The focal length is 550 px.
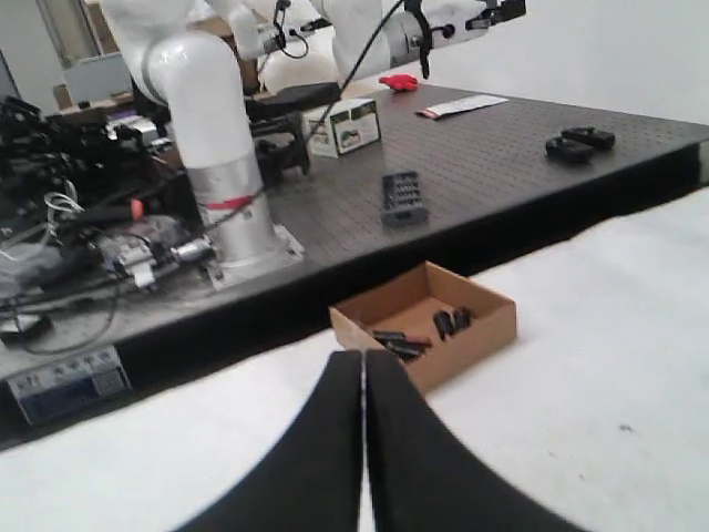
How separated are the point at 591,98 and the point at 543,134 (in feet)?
0.626

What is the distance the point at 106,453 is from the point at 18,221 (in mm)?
704

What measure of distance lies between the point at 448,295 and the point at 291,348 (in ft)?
0.665

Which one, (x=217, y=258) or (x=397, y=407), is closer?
(x=397, y=407)

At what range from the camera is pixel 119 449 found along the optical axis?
56.0 centimetres

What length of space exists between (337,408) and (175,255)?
716 mm

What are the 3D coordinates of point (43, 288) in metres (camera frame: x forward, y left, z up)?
(0.806, 0.455, -0.068)

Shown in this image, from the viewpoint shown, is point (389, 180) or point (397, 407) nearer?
point (397, 407)

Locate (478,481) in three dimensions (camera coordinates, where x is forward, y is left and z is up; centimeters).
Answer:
(7.0, -1.6, -3.0)

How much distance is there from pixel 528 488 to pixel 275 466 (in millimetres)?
417

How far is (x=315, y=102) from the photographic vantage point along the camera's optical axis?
1.981m

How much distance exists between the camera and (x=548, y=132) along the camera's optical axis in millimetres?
1076

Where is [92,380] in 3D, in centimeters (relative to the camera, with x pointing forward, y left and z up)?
(66.9, 31.8, -16.8)

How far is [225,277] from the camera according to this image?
735mm

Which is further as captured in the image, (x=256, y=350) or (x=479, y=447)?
(x=256, y=350)

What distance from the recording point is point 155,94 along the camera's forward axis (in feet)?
2.359

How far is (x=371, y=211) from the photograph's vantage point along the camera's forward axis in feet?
2.896

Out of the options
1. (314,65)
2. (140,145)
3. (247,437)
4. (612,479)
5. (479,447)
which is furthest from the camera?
(314,65)

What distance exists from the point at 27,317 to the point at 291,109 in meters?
1.291

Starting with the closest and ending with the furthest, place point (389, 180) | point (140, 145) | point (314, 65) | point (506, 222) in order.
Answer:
point (506, 222) → point (389, 180) → point (140, 145) → point (314, 65)

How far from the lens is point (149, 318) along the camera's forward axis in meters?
0.690

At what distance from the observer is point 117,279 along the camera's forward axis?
75.7 cm

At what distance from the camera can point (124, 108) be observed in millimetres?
2864
